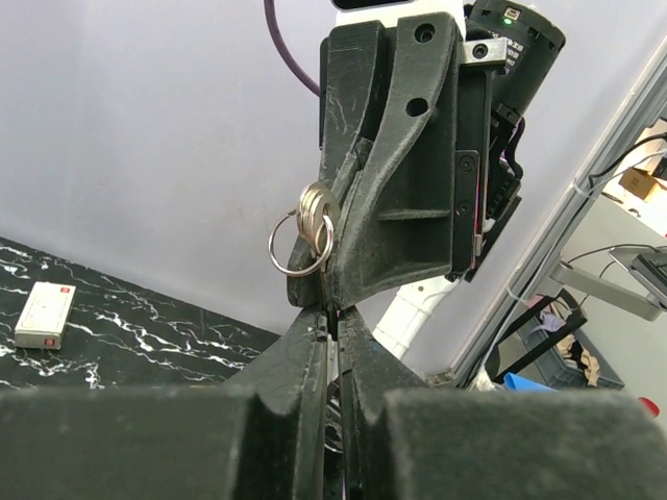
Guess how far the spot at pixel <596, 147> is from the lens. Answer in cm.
69.5
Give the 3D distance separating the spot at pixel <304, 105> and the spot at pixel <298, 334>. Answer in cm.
63.3
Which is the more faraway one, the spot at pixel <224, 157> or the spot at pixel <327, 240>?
spot at pixel <224, 157>
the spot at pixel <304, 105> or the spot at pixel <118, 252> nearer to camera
spot at pixel <304, 105>
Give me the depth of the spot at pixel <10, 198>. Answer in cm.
80.7
